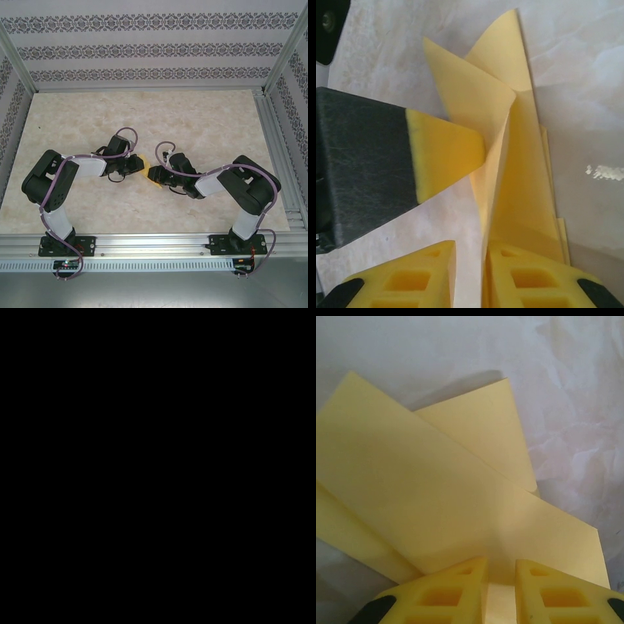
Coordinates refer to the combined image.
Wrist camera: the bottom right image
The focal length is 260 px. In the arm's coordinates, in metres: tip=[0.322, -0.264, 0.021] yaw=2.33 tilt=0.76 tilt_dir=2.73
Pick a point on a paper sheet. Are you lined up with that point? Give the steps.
Paper sheet: at (445, 487)
Spot straight below the gripper: (498, 568)
Error right in the picture ≈ -0.020 m
Error up in the picture ≈ 0.033 m
Picture right, in the arm's axes = (cos(yaw), sin(yaw)) = (cos(2.33), sin(2.33)) = (-0.688, 0.725)
Picture up, in the arm's axes = (-sin(yaw), cos(yaw)) = (-0.725, -0.688)
Move = error right × picture right + error up × picture up = -0.020 × (-0.688, 0.725) + 0.033 × (-0.725, -0.688) = (-0.010, -0.037) m
Goal = tip + move = (0.322, -0.264) + (-0.010, -0.037) = (0.312, -0.301) m
Distance to move = √((-0.010)² + (-0.037)²) = 0.038 m
Lined up (within 0.02 m)? 0.038 ≥ 0.02, so no
